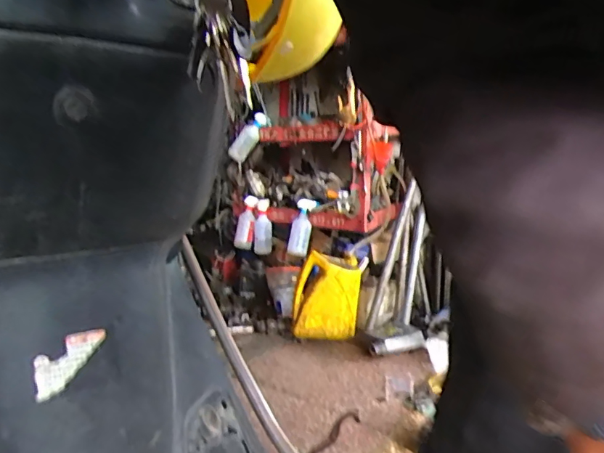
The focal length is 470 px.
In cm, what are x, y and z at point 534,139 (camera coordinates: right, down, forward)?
(9.4, -3.5, 18.9)

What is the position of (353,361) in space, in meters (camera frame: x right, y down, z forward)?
(0.168, 0.442, 1.531)

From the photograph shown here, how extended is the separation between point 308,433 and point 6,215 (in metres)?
0.960

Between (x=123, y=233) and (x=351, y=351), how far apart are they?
1283 mm

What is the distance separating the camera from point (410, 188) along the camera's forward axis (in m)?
1.839

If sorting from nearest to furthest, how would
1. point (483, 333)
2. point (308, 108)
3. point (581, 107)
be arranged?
point (581, 107)
point (483, 333)
point (308, 108)

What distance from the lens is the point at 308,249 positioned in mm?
1939

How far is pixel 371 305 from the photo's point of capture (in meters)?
1.774

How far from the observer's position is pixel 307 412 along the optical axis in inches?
48.04

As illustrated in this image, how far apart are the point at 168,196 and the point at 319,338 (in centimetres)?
135.6

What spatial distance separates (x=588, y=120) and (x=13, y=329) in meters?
0.446

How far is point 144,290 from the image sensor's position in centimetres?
48.9

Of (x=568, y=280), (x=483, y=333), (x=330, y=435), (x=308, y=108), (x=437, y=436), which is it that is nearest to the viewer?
(x=568, y=280)

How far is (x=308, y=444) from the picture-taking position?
1.099m

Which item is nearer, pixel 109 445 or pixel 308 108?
pixel 109 445

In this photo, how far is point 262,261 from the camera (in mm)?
2132

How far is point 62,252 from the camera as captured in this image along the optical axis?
1.355 feet

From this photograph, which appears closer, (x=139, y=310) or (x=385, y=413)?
(x=139, y=310)

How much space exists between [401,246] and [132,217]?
151.4 centimetres

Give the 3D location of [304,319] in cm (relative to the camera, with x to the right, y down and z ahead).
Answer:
(0.9, 33.5, 168.7)

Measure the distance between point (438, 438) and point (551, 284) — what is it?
1.041ft

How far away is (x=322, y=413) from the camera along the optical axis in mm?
1238

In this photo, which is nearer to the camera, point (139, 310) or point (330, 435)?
point (139, 310)
